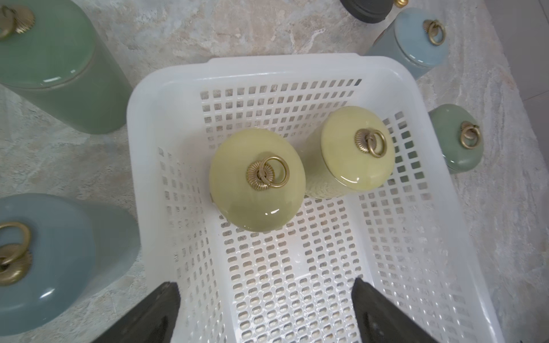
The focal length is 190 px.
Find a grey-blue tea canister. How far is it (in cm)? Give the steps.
Pixel: (412, 41)
Edge pixels: (389, 26), (435, 66)
Size in pixels = √((435 - 389)² + (66 - 26)²) = 61 px
Actual size ≈ 7.4 cm
Depth = focal length × actual size / size in pixels = 190 × 7.4 / 61 = 23.0 cm
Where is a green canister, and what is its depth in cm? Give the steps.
Pixel: (456, 126)
Edge pixels: (448, 104), (471, 169)
Size in pixels = √((471 - 448)² + (169 - 104)²) = 69 px
Actual size ≈ 8.3 cm
Depth = focal length × actual size / size in pixels = 190 × 8.3 / 69 = 22.9 cm
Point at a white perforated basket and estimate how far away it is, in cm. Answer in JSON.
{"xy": [266, 286], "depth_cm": 22.8}
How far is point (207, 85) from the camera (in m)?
0.152
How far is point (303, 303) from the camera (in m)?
0.231
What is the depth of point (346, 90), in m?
0.205
